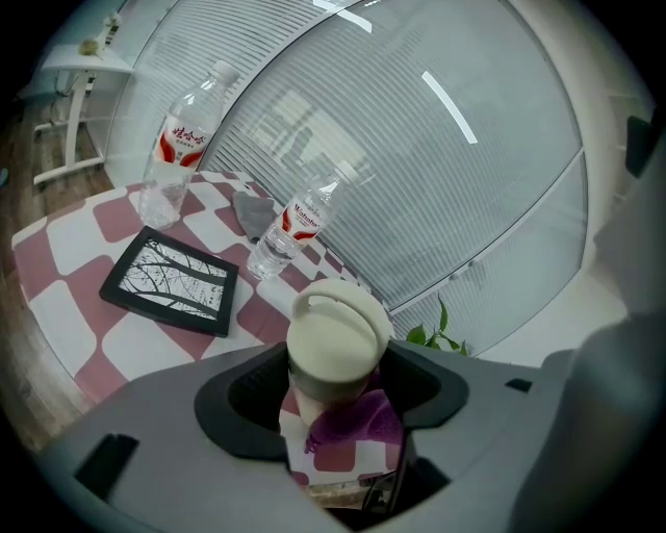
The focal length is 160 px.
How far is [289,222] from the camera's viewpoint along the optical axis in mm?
203

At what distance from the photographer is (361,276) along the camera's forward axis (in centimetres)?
67.6

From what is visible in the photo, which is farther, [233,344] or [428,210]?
[428,210]

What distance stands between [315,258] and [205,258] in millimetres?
311

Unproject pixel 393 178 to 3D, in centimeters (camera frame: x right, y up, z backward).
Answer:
(20.2, 29.3, -47.2)

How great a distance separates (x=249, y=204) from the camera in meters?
0.332

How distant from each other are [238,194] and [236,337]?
0.326 metres

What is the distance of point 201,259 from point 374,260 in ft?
1.879

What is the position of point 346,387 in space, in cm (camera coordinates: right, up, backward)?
(0.6, -6.6, -7.2)

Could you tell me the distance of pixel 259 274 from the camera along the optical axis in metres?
0.256

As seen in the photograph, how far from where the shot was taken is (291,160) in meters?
0.464

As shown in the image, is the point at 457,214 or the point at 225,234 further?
the point at 457,214

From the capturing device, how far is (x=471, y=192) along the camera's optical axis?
1.478 ft

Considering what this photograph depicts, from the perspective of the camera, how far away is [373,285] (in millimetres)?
698

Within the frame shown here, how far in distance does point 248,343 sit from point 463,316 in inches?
42.33

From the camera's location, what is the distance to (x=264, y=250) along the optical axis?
22.7cm

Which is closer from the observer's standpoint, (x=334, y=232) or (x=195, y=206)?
(x=195, y=206)

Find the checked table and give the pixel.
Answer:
(62, 281)
